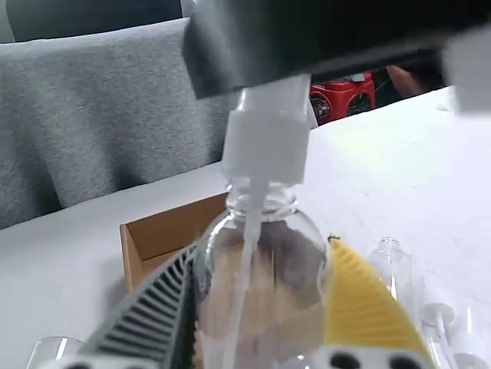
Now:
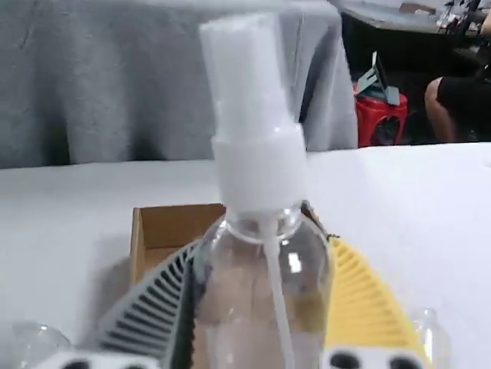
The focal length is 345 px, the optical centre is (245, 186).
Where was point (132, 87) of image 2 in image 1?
[100, 124]
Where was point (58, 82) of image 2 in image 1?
[33, 137]
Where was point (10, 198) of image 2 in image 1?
[14, 252]
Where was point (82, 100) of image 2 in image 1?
[58, 147]
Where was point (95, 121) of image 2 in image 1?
[75, 164]
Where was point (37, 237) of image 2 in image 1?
[46, 278]
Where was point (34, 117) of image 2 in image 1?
[19, 174]
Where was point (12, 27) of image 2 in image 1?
out of view
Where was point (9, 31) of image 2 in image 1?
out of view
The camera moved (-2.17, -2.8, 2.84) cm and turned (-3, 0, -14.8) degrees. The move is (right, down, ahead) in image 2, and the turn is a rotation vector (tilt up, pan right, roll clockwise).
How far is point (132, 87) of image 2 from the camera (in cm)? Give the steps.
Same point in image 1: (100, 124)
Lens distortion: small
Without the rotation = (100, 124) rotated by (3, 0, 14.8) degrees = (121, 70)
Shift in y = 70 - 87 = -17 px
Pixels from centre = 70 - 186 = -116 px
Depth = (focal length * move down - pixels from centre * move ahead) / shift = (345 * (-2.8) - (-116) * 2.84) / (-17) = (-966 - (-329.44)) / (-17) = -636.56 / (-17) = 37.4 cm
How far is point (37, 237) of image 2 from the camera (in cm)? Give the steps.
Same point in image 1: (46, 278)
Lens distortion: small
Without the rotation = (46, 278) rotated by (3, 0, 14.8) degrees = (33, 206)
Shift in y = 206 - 237 = -31 px
Pixels from centre = 206 - 186 = 20 px
Depth = (focal length * move down - pixels from centre * move ahead) / shift = (345 * (-2.8) - 20 * 2.84) / (-31) = (-966 - 56.8) / (-31) = -1022.8 / (-31) = 33.0 cm
